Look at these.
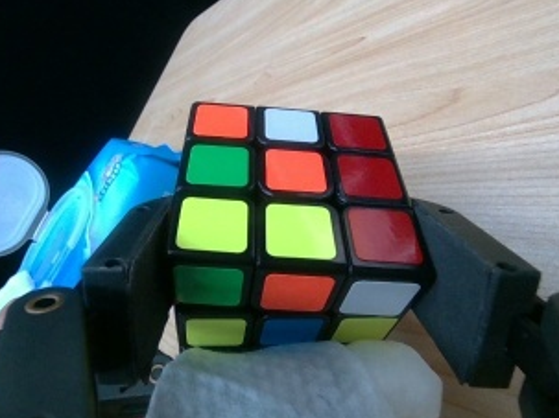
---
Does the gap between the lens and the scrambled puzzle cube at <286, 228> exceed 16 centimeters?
No
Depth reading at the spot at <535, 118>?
The spot at <535, 118> appears at a camera distance of 15.0 centimeters.
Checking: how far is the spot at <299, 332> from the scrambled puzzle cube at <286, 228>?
The segment joining the spot at <299, 332> and the scrambled puzzle cube at <286, 228> has a length of 2.6 centimeters.
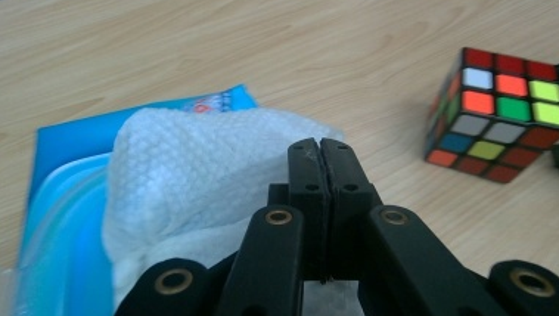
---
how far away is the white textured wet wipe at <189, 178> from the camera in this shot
The depth at the white textured wet wipe at <189, 178> is 13.4 centimeters.
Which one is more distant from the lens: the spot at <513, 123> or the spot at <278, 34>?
In this photo, of the spot at <513, 123> and the spot at <278, 34>, the more distant one is the spot at <278, 34>.
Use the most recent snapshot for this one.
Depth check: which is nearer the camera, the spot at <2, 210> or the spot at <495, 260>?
Of the two, the spot at <2, 210> and the spot at <495, 260>, the one nearest the camera is the spot at <495, 260>.
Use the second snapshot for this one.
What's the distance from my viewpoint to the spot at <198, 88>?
The depth of the spot at <198, 88> is 26.3 centimeters.
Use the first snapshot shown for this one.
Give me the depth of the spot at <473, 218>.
Measured from the camera, the spot at <473, 218> is 14.9 centimeters away.
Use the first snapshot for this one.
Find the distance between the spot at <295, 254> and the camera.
The depth of the spot at <295, 254> is 8.2 centimeters.
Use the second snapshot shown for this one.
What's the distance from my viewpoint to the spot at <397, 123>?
The z-distance from the camera to the spot at <397, 123> is 23.9 centimeters.
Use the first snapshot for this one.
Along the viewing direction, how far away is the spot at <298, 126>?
Measured from the camera, the spot at <298, 126> is 11.4 centimeters away.
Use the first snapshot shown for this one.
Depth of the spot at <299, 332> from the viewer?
The spot at <299, 332> is at a depth of 9.4 centimeters.
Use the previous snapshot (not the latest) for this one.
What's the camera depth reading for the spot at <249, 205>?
Looking through the camera, the spot at <249, 205> is about 8.9 centimeters away.
